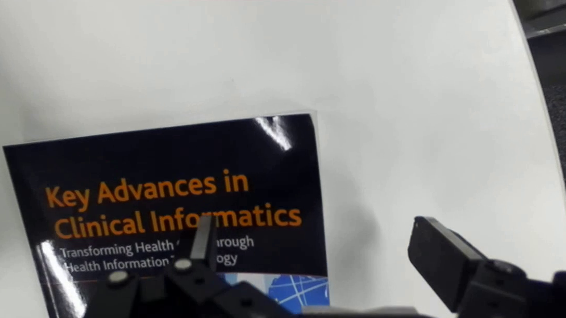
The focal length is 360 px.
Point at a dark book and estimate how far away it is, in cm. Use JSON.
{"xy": [163, 203], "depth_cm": 18.3}
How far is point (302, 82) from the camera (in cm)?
16.6
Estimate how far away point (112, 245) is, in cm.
19.1
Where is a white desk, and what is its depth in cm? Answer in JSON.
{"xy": [413, 128], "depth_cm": 16.6}
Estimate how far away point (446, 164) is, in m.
0.17
